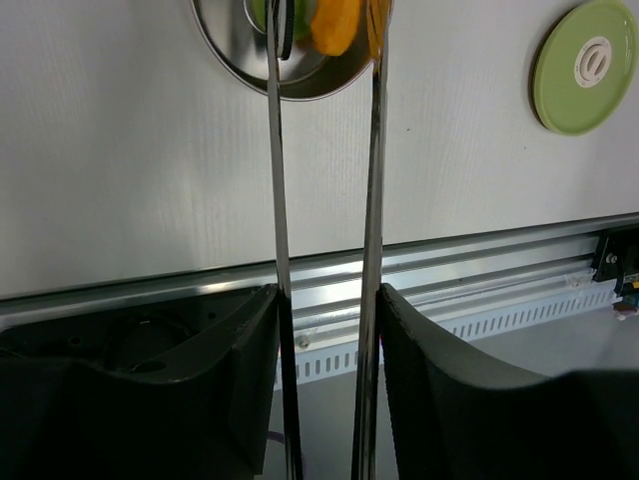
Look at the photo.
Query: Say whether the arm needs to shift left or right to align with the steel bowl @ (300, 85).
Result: left
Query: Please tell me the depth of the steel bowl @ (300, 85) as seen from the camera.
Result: 10.6 inches
